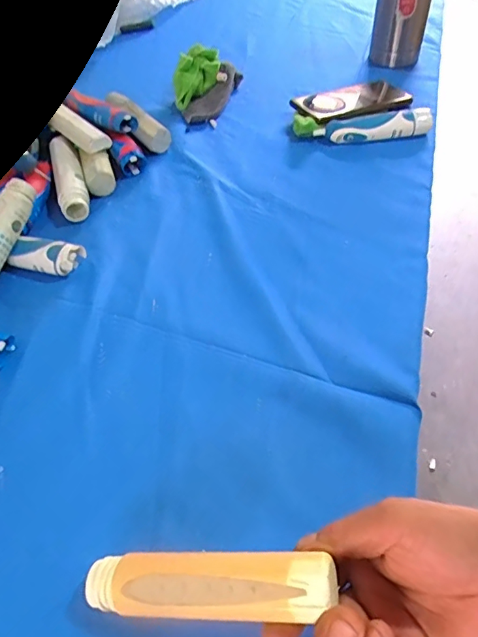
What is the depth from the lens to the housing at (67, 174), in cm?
59.3
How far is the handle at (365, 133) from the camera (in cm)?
63.3
